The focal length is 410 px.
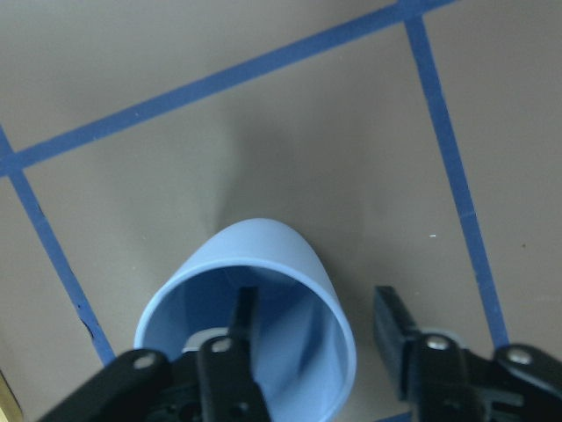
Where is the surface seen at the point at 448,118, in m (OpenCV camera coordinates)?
(0.087, -0.050, 0.224)

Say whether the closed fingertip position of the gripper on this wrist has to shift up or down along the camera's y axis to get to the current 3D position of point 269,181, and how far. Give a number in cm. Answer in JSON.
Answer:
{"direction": "up", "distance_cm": 5.5}

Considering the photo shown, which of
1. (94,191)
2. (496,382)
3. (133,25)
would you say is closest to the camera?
(496,382)

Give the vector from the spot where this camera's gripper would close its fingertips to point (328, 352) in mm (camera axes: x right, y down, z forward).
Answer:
(5, 19, 7)

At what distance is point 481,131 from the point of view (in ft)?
0.740

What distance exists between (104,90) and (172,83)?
38 mm

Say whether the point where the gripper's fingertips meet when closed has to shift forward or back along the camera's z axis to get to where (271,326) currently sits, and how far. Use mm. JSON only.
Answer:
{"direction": "forward", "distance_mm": 67}

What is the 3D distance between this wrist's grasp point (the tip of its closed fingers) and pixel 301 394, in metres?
0.038

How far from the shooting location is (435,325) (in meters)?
0.254

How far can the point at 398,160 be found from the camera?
0.755ft

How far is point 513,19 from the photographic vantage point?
21.2 cm

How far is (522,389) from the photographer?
0.095 meters

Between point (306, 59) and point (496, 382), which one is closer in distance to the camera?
point (496, 382)

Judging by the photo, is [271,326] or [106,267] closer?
[271,326]

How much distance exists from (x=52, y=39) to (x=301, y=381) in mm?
214

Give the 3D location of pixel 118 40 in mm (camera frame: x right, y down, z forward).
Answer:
(-90, -90, 217)

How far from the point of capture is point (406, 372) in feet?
0.391

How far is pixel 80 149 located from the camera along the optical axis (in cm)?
23.2

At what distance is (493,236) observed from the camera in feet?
0.786

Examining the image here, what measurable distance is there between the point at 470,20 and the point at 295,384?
0.199m

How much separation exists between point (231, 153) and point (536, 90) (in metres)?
0.169

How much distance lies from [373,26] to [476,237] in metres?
0.132

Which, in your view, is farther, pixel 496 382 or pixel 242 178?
pixel 242 178

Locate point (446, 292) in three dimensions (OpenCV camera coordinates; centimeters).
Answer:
(9.6, 5.0, 24.8)

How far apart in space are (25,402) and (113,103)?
0.683ft

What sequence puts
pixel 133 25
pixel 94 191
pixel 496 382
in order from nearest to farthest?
pixel 496 382 → pixel 133 25 → pixel 94 191

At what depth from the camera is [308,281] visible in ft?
0.447
